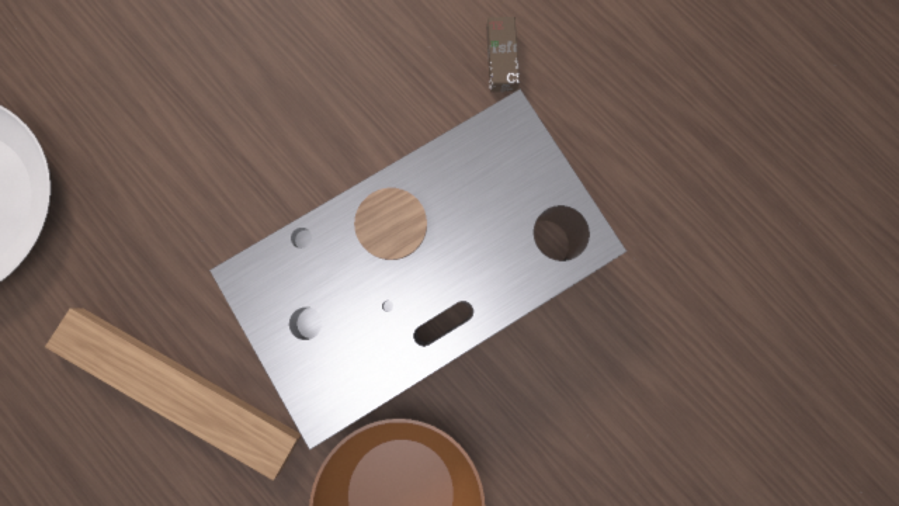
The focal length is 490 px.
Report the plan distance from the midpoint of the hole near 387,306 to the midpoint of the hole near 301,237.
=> 7 centimeters.
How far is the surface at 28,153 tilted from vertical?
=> 61 degrees.
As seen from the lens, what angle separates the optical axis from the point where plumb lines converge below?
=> 7 degrees.
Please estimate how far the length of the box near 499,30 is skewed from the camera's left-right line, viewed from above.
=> 87 degrees.
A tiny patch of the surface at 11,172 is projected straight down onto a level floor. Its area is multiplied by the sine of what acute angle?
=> 90 degrees.
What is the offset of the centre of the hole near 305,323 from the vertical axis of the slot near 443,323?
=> 8 centimeters.
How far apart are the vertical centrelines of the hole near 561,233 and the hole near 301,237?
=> 16 centimeters.
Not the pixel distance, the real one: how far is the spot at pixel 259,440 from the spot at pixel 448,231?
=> 18 centimeters.
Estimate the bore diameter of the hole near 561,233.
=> 3 centimeters.
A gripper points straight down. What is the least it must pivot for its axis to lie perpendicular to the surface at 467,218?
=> 0 degrees.
